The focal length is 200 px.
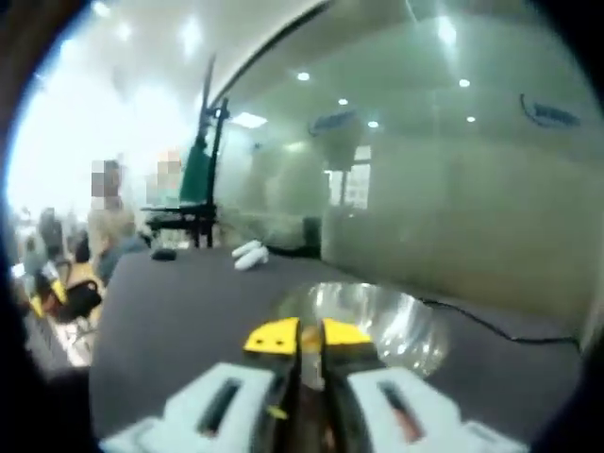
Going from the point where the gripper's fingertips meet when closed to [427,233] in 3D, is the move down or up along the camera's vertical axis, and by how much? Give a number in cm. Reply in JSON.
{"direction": "up", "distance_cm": 4.3}

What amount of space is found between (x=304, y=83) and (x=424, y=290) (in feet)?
3.336

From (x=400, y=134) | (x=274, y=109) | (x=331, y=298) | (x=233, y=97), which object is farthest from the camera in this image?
(x=233, y=97)

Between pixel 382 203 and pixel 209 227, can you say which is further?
pixel 209 227

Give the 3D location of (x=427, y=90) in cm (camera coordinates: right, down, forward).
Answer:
(35.1, -41.7, 40.9)

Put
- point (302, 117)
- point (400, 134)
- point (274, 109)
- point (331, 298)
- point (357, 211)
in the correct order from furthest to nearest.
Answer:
point (274, 109), point (302, 117), point (357, 211), point (400, 134), point (331, 298)

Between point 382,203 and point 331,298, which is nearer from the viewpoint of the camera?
point 331,298

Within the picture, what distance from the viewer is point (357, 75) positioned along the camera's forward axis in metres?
0.577

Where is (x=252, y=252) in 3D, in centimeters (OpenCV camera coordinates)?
(-17.7, 7.2, 59.0)

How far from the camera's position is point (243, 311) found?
0.331m

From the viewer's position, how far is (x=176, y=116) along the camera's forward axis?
6.735 ft

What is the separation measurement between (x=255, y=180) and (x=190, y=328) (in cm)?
104.2

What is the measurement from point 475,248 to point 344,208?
449mm

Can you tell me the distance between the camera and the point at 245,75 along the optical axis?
136.3 cm

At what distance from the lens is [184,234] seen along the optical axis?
1494 mm

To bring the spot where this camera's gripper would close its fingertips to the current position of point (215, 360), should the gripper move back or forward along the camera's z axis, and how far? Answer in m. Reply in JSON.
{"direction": "forward", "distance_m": 0.067}

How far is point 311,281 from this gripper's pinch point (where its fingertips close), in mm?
401

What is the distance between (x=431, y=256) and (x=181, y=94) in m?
3.301

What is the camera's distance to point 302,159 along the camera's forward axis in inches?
32.97

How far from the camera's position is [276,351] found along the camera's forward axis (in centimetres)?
7.0

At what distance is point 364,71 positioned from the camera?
550 millimetres

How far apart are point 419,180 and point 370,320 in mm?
420

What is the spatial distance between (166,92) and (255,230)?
2.721m

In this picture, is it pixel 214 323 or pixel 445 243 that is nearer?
pixel 214 323

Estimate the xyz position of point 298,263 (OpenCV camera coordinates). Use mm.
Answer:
(-39, 118, 668)

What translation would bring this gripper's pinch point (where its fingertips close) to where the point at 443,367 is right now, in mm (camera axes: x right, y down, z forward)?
(178, 142, 54)

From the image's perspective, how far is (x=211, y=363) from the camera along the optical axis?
187 mm
